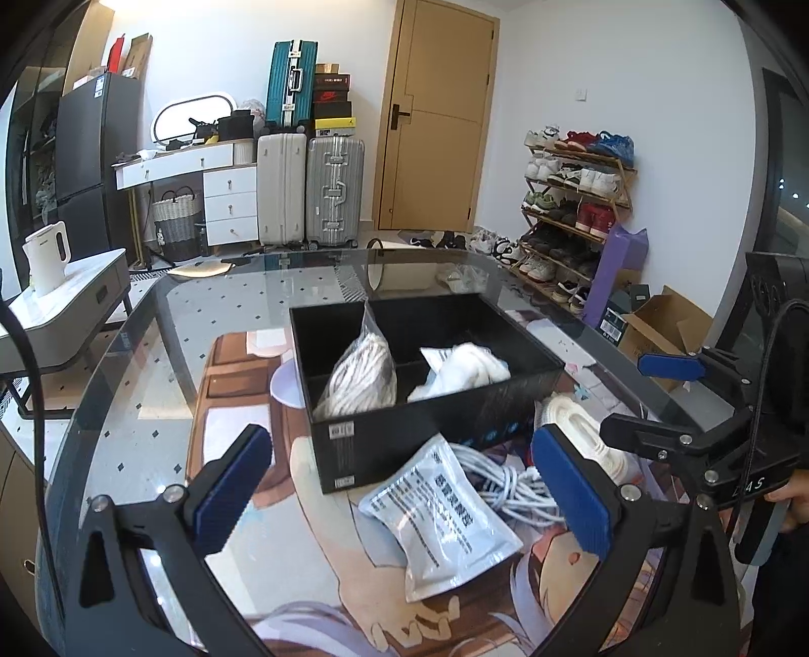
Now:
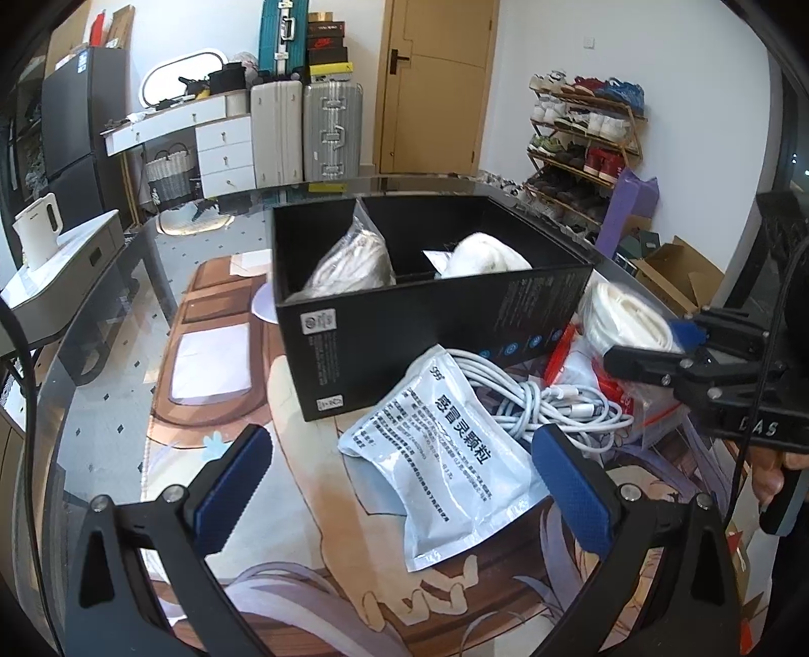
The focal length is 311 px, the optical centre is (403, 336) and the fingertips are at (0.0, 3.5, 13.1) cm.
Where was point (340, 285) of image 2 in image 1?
[353, 392]
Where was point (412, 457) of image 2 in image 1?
[414, 520]
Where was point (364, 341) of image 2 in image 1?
[375, 439]
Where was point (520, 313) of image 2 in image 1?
[498, 410]
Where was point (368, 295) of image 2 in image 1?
[379, 411]
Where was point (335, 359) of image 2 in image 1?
[352, 453]
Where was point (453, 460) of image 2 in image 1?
[445, 523]
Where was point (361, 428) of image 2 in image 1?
[377, 496]
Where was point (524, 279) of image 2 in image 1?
[501, 387]
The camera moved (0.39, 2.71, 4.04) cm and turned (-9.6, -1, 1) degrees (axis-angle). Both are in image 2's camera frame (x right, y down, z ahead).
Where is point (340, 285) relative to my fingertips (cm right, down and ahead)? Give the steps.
In image 1: (353, 392)
Lens distortion: small
Without the rotation = (353, 392) rotated by (9.6, 1, -1) degrees = (360, 340)
Shift in y = 340 - 285 = 55 px
Pixels from centre = 340 - 336 = 4 px
Depth = (focal length * move down - pixels from centre * move ahead) / shift = (311 * 2.71 - 4 * 4.04) / 55 = (842.81 - 16.16) / 55 = 826.65 / 55 = 15.0 cm
Right of the camera = (x - centre x) * depth / focal length = (340 - 403) * 15.0 / 311 = -3.0 cm
Down from the camera = (y - centre y) * depth / focal length = (285 - 336) * 15.0 / 311 = -2.5 cm
Offset = (right, down, depth) - fingertips = (-3.0, -2.5, 15.0) - (0.0, 3.5, 13.1) = (-3.0, -6.0, 1.9) cm
If I closed now, would that point be between the fingertips? no
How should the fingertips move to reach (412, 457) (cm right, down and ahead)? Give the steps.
In image 1: (414, 520)
Lens distortion: too large to triangulate
Estimated depth: about 11.7 cm
Right of the camera: about 0.4 cm
Down from the camera: about 4.8 cm
Offset = (right, down, depth) - fingertips = (0.4, 4.8, 11.7) - (0.0, 3.5, 13.1) = (0.4, 1.3, -1.4) cm
If I closed now, would that point be between the fingertips? yes
